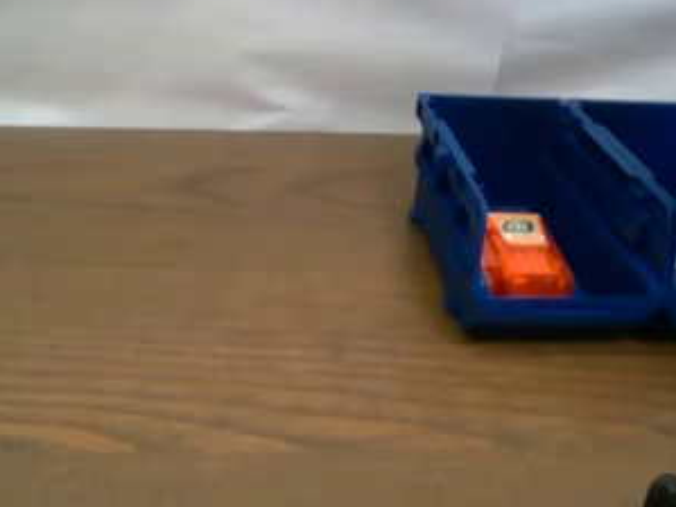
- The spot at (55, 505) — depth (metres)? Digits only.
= 0.29
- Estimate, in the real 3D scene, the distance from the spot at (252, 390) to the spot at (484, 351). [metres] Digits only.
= 0.13
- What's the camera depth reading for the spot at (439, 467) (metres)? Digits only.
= 0.33
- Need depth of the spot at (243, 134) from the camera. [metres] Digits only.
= 0.62
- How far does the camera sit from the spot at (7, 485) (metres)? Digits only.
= 0.30
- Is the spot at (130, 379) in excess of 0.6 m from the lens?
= No.
